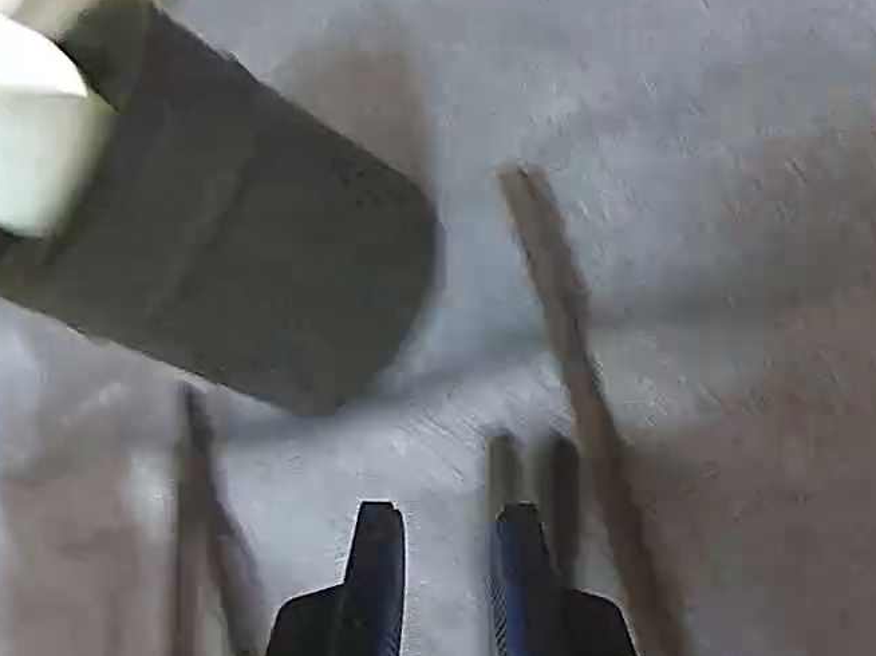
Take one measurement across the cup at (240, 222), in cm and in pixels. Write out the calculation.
True span ≈ 6.9 cm
Edge pixels: (150, 357), (312, 115)
Span in the image = √((312 − 150)² + (357 − 115)²) = 291 px
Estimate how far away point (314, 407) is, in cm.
21.2
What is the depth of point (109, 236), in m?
0.154
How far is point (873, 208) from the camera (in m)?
0.146
